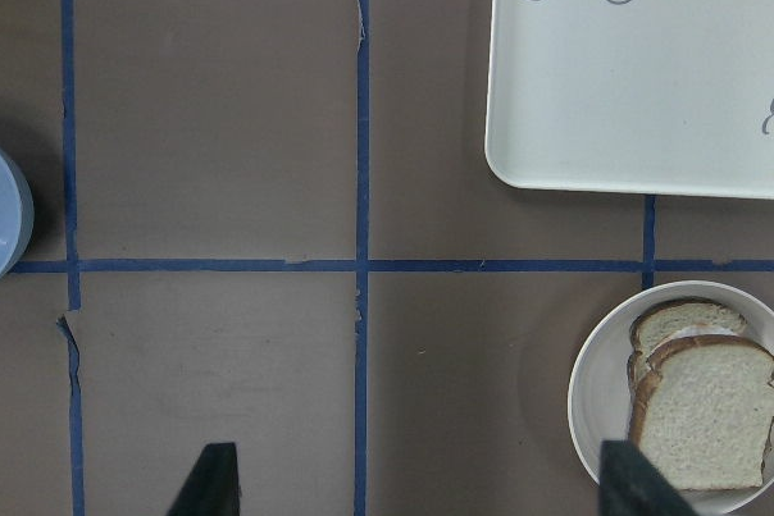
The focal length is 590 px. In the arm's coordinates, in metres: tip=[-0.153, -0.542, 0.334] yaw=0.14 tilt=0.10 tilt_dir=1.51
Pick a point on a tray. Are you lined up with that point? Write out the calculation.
Tray: pixel (633, 50)
Spot straight below the gripper: (377, 307)
Gap right in the picture ≈ 0.213 m
Gap up in the picture ≈ 0.207 m
Picture right, in the arm's axes = (cos(yaw), sin(yaw)) = (cos(0.14), sin(0.14)) = (0.990, 0.140)
Picture up, in the arm's axes = (-sin(yaw), cos(yaw)) = (-0.140, 0.990)
Move = gap right × picture right + gap up × picture up = 0.213 × (0.990, 0.140) + 0.207 × (-0.140, 0.990) = (0.182, 0.235) m
Target = tip + move = (-0.153, -0.542) + (0.182, 0.235) = (0.029, -0.307) m
Length of the move = √(0.182² + 0.235²) = 0.297 m
Lined up (within 0.02 m)? 0.297 ≥ 0.02, so no
